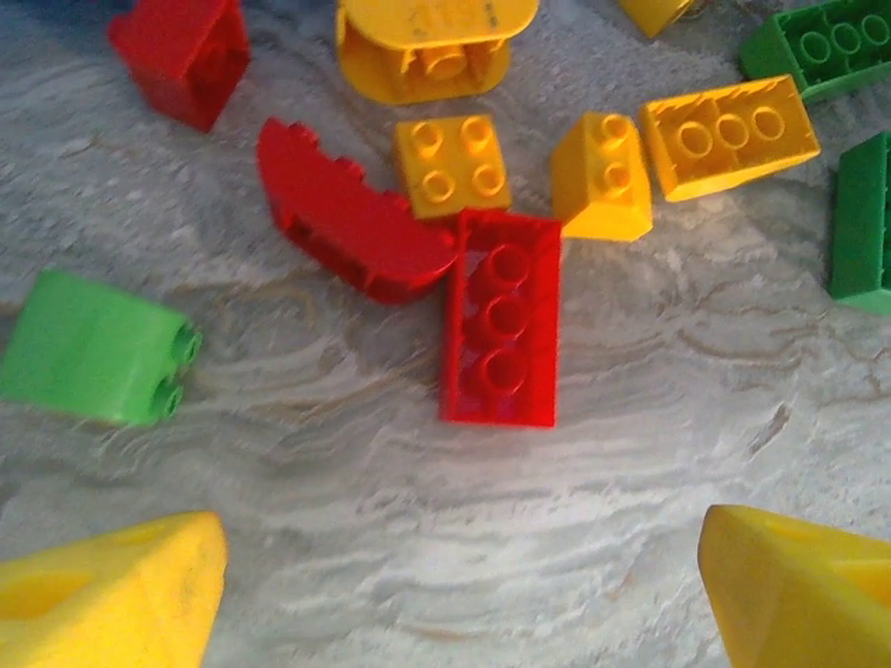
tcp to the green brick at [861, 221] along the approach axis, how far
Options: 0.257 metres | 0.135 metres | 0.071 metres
0.135 metres
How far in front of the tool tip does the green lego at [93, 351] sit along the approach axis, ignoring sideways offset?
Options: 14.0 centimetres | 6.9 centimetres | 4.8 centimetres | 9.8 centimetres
4.8 centimetres
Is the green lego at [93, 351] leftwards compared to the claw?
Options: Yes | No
Yes
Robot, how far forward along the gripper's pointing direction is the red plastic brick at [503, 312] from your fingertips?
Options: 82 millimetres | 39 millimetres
82 millimetres
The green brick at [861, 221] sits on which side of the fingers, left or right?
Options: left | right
right
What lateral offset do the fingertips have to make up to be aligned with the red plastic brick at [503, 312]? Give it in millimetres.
13 millimetres right
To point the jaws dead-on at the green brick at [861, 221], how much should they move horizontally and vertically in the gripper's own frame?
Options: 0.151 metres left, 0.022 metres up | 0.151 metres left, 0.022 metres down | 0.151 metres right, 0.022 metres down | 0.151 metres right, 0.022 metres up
0.151 metres right, 0.022 metres up
